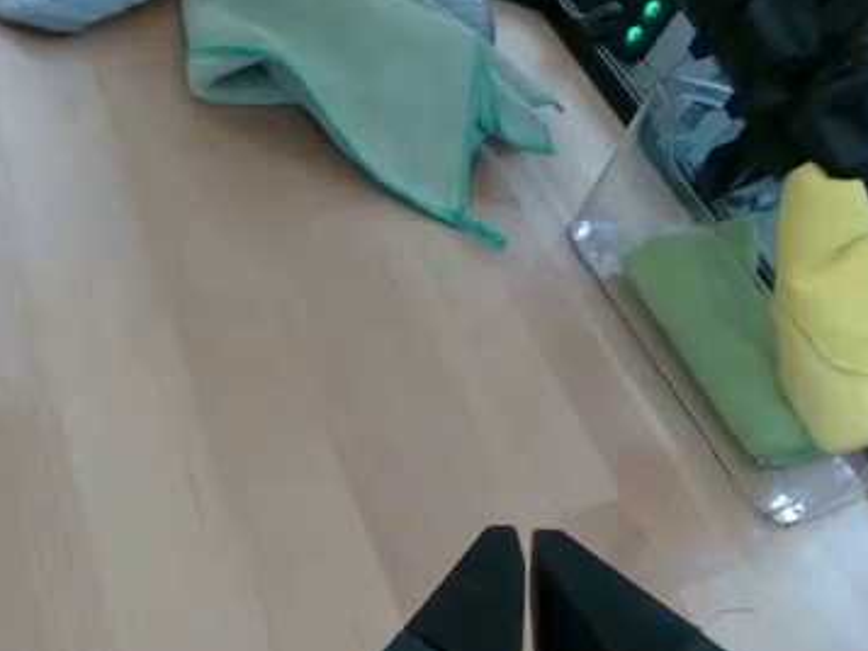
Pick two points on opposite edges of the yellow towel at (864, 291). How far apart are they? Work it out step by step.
Physical size ≈ 13.4 cm
Edge pixels: (864, 190), (864, 448)
Size in the image = 448 − 190 = 258 px
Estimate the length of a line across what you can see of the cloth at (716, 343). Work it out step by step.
Physical size ≈ 14.1 cm
Edge pixels: (686, 232), (747, 452)
Size in the image = √((747 − 686)² + (452 − 232)²) = 228 px
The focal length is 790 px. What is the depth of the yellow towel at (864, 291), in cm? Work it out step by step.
Depth = focal length × physical size / size in the image = 790 × 13.4 / 258 = 41.0 cm
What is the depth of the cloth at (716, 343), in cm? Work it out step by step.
Depth = focal length × physical size / size in the image = 790 × 14.1 / 228 = 48.9 cm
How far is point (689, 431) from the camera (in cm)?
44.6
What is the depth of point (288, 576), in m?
0.272
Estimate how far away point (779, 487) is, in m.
0.451
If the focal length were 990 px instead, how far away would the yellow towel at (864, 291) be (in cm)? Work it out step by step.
Depth = focal length × physical size / size in the image = 990 × 13.4 / 258 = 51.4 cm
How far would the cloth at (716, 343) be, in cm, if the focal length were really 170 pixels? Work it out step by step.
Depth = focal length × physical size / size in the image = 170 × 14.1 / 228 = 10.5 cm
